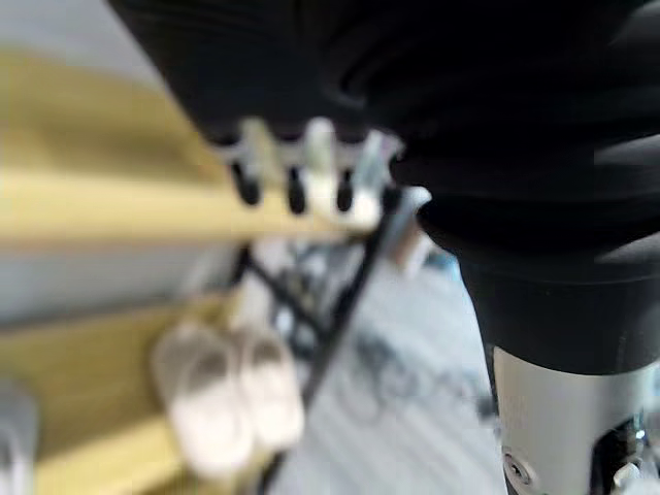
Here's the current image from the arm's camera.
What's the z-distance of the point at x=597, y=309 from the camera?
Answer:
about 7.1cm
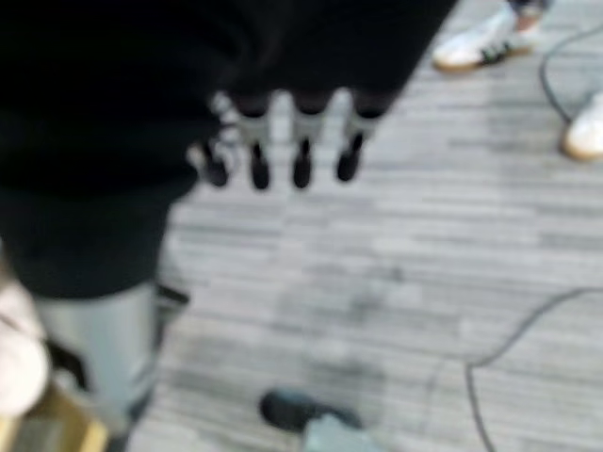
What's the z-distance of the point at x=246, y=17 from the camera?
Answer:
about 6.3cm
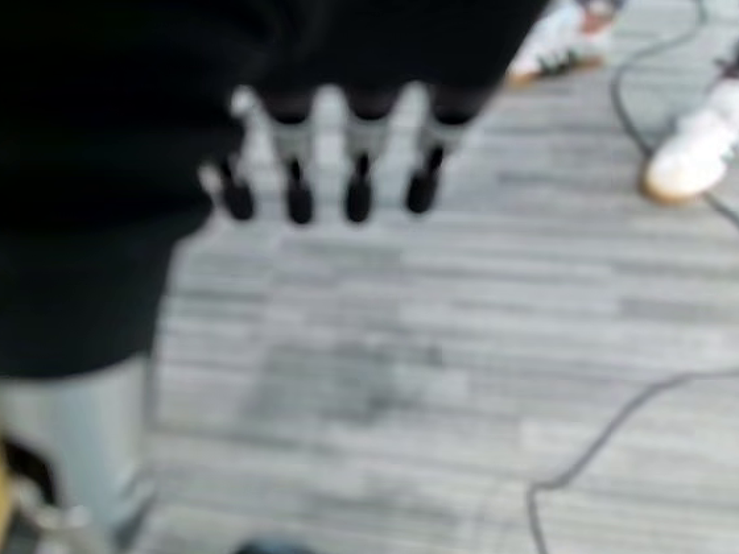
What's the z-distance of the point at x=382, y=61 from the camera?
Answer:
about 10.4cm
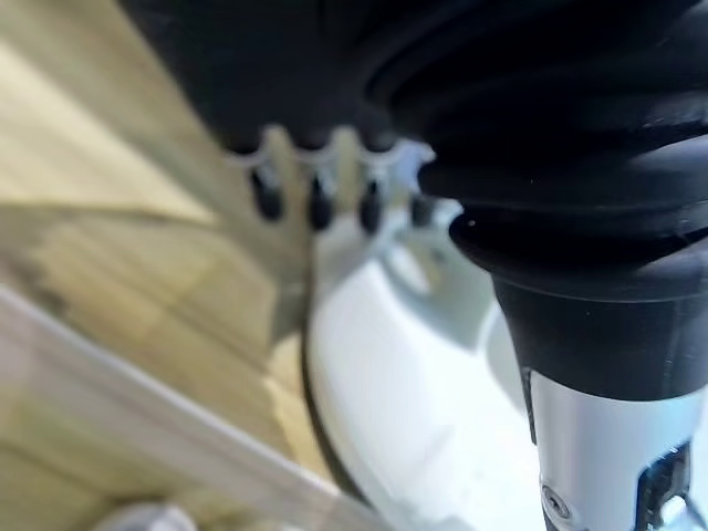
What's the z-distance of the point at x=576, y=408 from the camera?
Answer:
about 9.4cm
